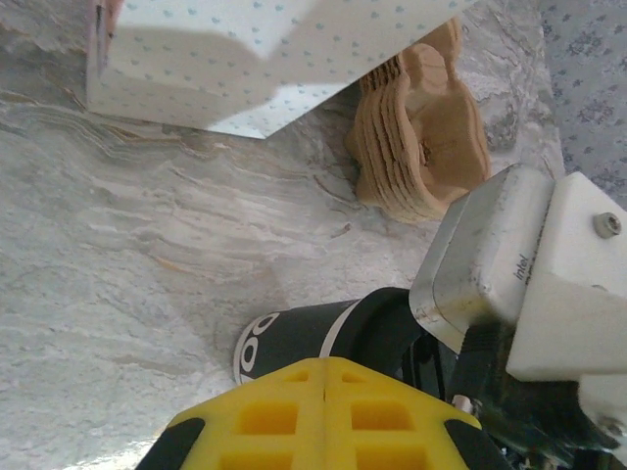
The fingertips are 161 mm off the table.
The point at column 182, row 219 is 0 mm above the table.
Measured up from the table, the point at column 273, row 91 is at 68 mm.
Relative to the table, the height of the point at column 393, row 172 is 65 mm.
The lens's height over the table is 239 mm.
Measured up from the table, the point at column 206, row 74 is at 68 mm.
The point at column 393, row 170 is 66 mm above the table.
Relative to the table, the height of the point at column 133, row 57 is 68 mm.
